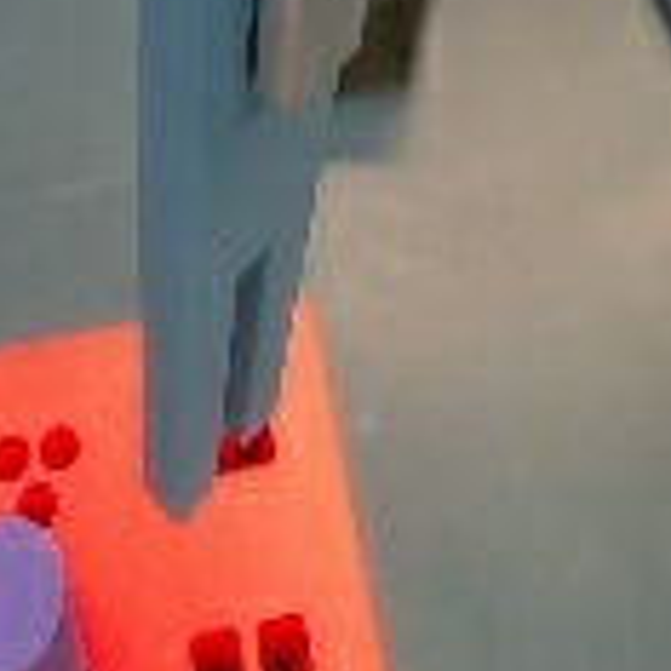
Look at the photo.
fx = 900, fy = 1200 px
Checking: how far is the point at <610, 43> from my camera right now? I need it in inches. about 21.8 in
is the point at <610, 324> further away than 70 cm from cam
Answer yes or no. no
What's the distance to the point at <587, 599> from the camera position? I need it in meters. about 0.422 m
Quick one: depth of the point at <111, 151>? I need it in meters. about 0.475 m
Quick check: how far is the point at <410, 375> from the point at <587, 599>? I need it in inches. about 4.1 in
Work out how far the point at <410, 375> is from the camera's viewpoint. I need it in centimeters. about 45.1 cm
